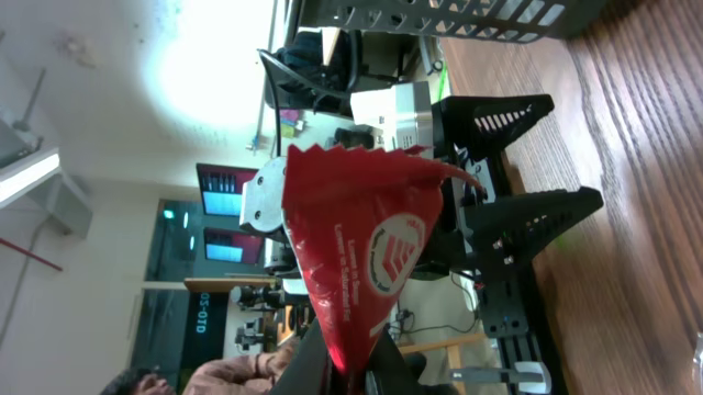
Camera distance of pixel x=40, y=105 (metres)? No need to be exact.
2.41 m
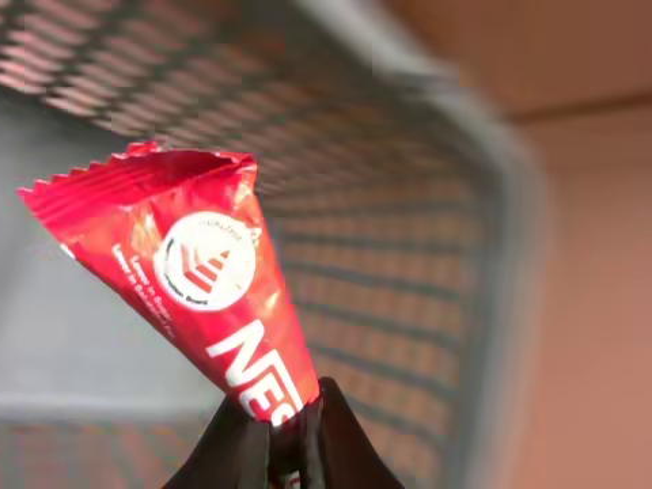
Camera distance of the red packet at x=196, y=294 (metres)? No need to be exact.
0.07 m
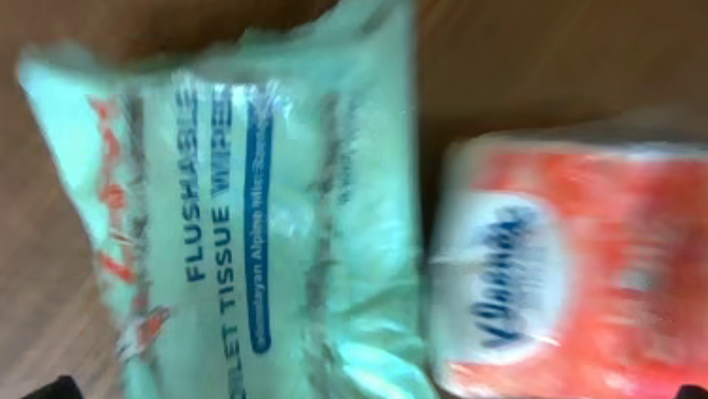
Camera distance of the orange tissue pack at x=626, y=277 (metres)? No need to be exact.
0.13 m
